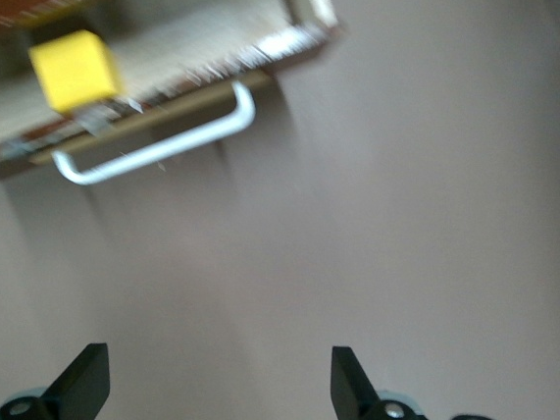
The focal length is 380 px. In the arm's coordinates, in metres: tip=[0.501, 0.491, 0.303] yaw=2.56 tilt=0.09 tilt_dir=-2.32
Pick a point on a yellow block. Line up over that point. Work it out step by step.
Yellow block: at (75, 68)
Where the gripper would land: (234, 257)
Offset right in the image: about -0.118 m
Offset up in the image: about 0.174 m
Image right, in the arm's axes = (cos(yaw), sin(yaw)) = (cos(2.56), sin(2.56)) = (-0.836, 0.549)
Image up, in the arm's axes = (-sin(yaw), cos(yaw)) = (-0.549, -0.836)
Move = offset right * image right + offset up * image up = -0.118 * (-0.836, 0.549) + 0.174 * (-0.549, -0.836) = (0.003, -0.210) m
Goal = tip + move = (0.501, 0.491) + (0.003, -0.210) = (0.504, 0.281) m
Length of the move = sqrt(0.003^2 + (-0.210)^2) = 0.210 m
Lined up before the move (within 0.02 m)? 0.210 >= 0.02, so no
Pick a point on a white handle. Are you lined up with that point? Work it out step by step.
White handle: at (238, 120)
Where the gripper would land: (234, 257)
Offset right in the image: about 0.008 m
Offset up in the image: about 0.137 m
Image right, in the arm's axes = (cos(yaw), sin(yaw)) = (cos(2.56), sin(2.56)) = (-0.836, 0.549)
Image up, in the arm's axes = (-sin(yaw), cos(yaw)) = (-0.549, -0.836)
Move = offset right * image right + offset up * image up = 0.008 * (-0.836, 0.549) + 0.137 * (-0.549, -0.836) = (-0.082, -0.110) m
Goal = tip + move = (0.501, 0.491) + (-0.082, -0.110) = (0.419, 0.381) m
Length of the move = sqrt((-0.082)^2 + (-0.110)^2) = 0.137 m
Lined up (within 0.02 m)? 0.137 >= 0.02, so no
